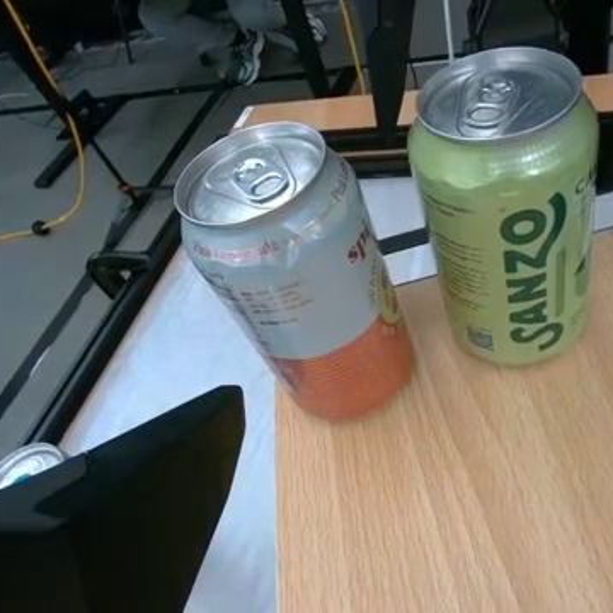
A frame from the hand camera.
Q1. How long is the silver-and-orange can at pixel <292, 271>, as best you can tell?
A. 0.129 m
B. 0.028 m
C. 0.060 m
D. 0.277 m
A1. A. 0.129 m

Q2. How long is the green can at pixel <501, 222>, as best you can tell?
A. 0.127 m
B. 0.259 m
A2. A. 0.127 m

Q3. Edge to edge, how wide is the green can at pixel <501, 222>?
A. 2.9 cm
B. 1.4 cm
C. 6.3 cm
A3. C. 6.3 cm

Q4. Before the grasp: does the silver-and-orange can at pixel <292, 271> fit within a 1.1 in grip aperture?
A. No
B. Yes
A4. A. No

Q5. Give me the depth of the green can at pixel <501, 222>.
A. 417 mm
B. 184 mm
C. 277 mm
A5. B. 184 mm

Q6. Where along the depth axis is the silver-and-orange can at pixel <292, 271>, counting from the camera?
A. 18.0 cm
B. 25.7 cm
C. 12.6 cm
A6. A. 18.0 cm

